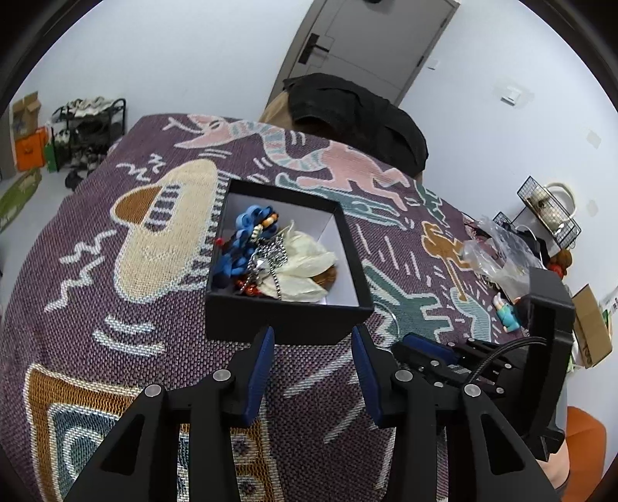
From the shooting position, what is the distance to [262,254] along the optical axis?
0.17 meters

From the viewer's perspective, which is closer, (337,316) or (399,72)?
(337,316)

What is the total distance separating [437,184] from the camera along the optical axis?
3.654 feet

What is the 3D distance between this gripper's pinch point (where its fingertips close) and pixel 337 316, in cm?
2.3

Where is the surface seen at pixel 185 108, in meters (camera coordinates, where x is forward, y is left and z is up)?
(1.162, 0.845, 1.074)

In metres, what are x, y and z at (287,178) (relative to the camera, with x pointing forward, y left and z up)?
(0.329, 0.034, 0.132)

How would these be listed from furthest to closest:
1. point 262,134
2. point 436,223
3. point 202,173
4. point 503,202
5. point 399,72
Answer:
1. point 399,72
2. point 503,202
3. point 436,223
4. point 262,134
5. point 202,173

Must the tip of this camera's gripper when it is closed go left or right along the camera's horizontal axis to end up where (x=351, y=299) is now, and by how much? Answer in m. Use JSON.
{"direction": "right", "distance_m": 0.030}

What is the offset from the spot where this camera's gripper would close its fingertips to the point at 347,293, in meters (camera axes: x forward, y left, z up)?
(0.049, -0.028, 0.016)

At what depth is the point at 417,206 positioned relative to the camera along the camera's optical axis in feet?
1.51

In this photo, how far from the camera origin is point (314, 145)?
39.5cm

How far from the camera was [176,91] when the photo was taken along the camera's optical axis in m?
1.04

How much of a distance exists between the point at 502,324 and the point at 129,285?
0.55 metres

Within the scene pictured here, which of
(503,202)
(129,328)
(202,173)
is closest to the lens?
(129,328)

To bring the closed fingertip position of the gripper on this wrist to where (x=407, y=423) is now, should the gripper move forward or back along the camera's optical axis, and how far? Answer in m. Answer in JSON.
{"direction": "back", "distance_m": 0.078}

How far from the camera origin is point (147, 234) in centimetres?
18.2

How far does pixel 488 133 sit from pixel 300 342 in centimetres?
127.7

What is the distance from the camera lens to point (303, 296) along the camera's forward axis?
0.536 feet

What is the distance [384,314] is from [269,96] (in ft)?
5.26

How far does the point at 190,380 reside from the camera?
0.13m

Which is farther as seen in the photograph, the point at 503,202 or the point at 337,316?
the point at 503,202

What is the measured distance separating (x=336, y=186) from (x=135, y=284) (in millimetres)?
319

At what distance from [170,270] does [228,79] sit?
1568 mm

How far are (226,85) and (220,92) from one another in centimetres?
5.8

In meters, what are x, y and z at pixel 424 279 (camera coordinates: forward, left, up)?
(0.304, -0.157, -0.015)

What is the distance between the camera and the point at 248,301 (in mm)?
119

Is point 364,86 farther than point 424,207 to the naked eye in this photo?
Yes
